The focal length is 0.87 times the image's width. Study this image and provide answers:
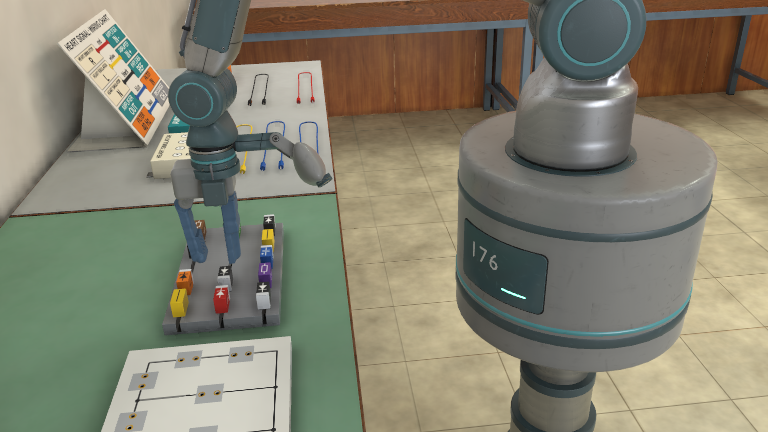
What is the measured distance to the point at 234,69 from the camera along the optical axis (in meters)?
2.283

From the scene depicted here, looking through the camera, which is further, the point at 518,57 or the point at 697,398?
the point at 518,57

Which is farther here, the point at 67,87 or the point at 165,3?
the point at 165,3

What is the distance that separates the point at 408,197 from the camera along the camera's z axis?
3.144m

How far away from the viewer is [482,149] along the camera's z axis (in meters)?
0.920

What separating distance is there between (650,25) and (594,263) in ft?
12.530

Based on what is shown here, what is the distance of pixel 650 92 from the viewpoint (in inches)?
171.39

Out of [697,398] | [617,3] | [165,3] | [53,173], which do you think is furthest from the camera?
[165,3]

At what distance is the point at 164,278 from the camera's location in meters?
1.117

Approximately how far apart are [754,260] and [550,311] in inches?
82.40

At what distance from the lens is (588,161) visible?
2.734ft

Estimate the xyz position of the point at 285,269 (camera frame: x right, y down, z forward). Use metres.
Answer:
(-0.167, 0.090, 1.131)

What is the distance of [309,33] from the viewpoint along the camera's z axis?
3.162m

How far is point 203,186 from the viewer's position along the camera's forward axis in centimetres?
91.5

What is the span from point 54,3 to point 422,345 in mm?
1445

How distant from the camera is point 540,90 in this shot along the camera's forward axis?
0.834 metres

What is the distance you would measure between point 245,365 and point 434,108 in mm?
3503

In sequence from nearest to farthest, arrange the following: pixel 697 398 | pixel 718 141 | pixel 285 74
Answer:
pixel 697 398, pixel 285 74, pixel 718 141

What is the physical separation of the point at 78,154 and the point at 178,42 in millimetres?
1820

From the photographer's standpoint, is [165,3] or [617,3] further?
[165,3]

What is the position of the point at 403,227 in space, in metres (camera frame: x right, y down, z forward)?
(0.084, 0.050, 2.884)

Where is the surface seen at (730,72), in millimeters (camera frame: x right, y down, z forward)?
(2236, -926, 4314)

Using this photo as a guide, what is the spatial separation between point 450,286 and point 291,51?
82.80 inches
